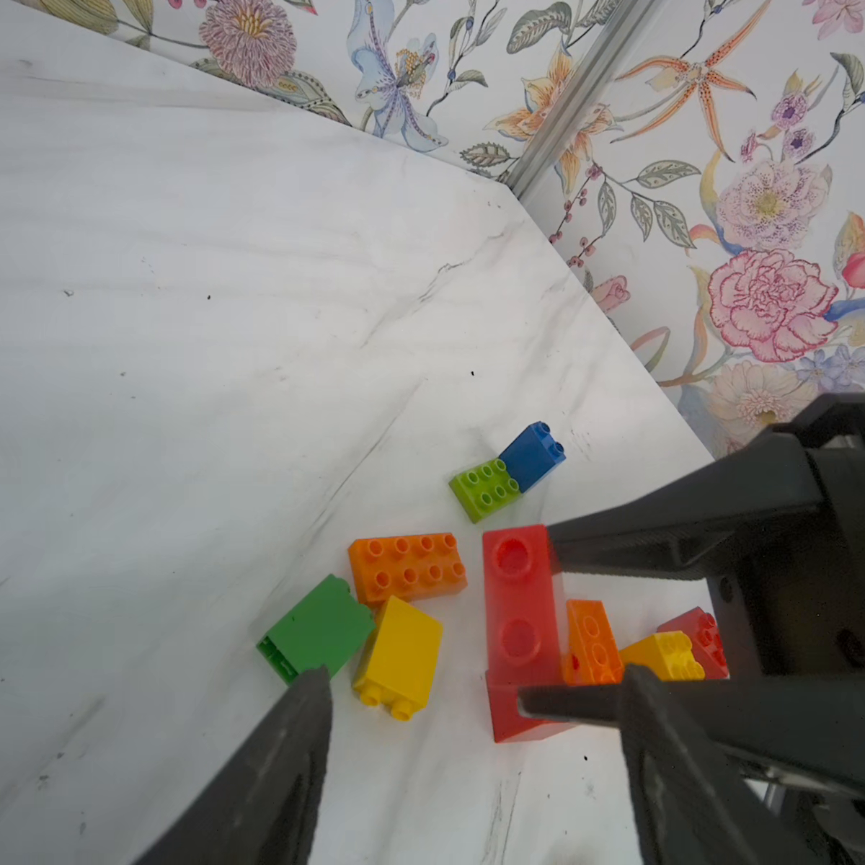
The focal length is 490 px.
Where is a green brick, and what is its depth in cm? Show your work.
Pixel: (322, 632)
Endpoints: (293, 607), (345, 662)
Size in the image = √((345 − 293)² + (662 − 607)²) = 76 px
True size ≈ 3.1 cm
Distance = focal length × true size ÷ size in the image = 490 × 3.1 ÷ 76 = 20.0 cm
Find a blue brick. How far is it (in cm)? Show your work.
Pixel: (534, 455)
Endpoints: (509, 473), (552, 438)
Size in the image = √((552 − 509)² + (473 − 438)²) = 55 px
True size ≈ 4.0 cm
Distance = focal length × true size ÷ size in the image = 490 × 4.0 ÷ 55 = 35.6 cm
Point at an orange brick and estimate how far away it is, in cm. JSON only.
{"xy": [409, 566], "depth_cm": 25.9}
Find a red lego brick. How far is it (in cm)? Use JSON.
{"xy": [702, 641], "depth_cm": 32.2}
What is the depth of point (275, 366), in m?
0.298
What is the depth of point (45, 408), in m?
0.210
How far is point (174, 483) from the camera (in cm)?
22.4
